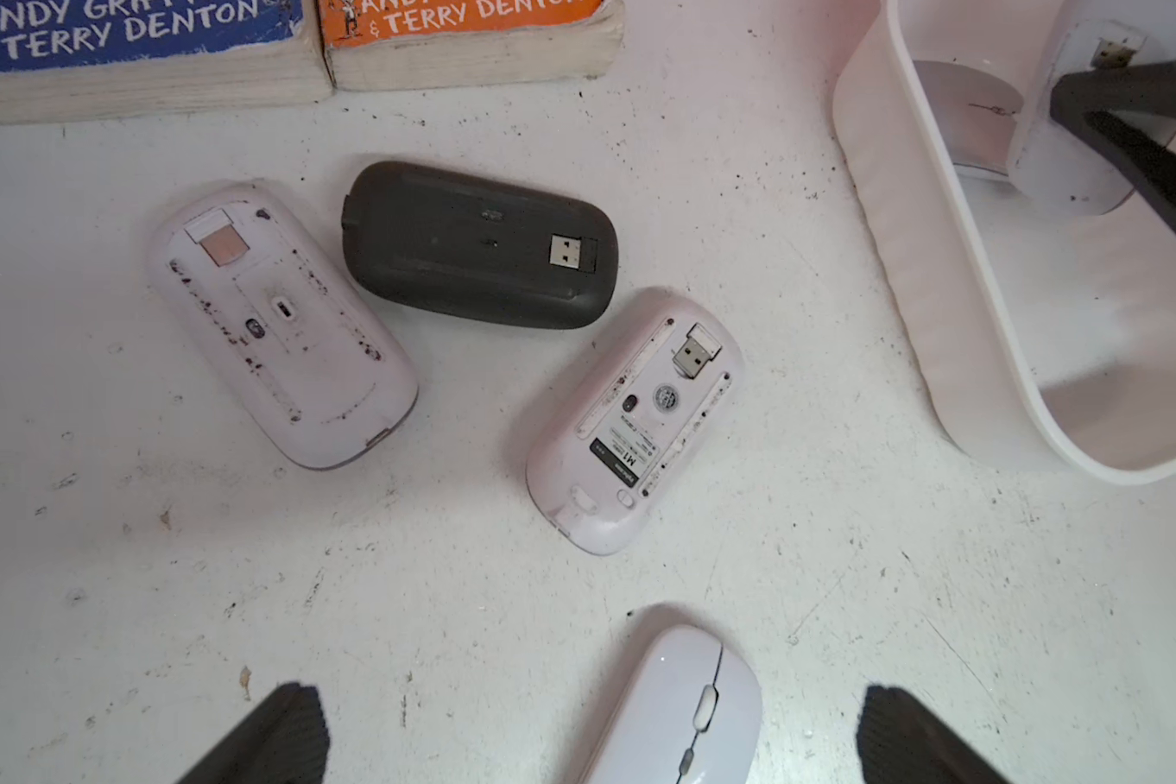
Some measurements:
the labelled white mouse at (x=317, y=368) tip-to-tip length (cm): 11
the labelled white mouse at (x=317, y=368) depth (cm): 21
